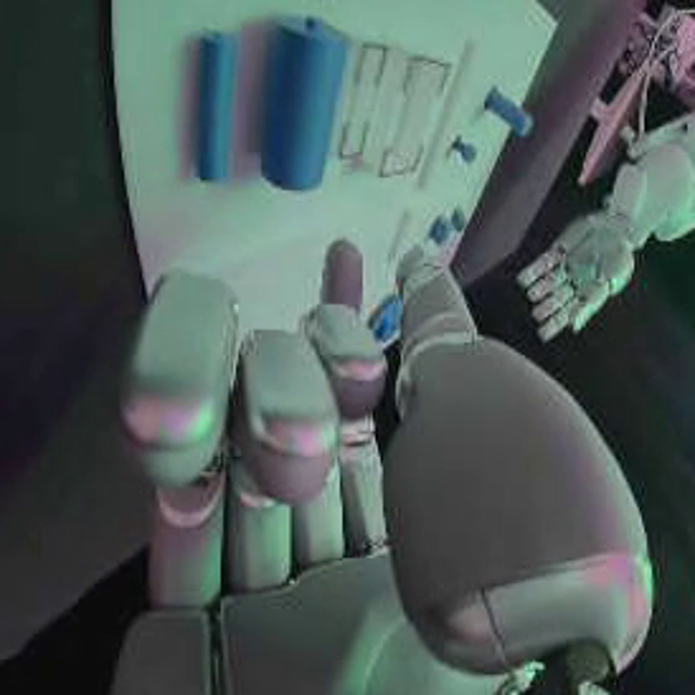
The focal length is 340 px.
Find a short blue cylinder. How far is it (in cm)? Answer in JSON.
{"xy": [219, 51], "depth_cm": 9.8}
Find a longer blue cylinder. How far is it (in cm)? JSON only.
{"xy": [308, 57], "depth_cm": 11.2}
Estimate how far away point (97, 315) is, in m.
0.132
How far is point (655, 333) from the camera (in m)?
1.614
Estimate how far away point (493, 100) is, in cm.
26.3
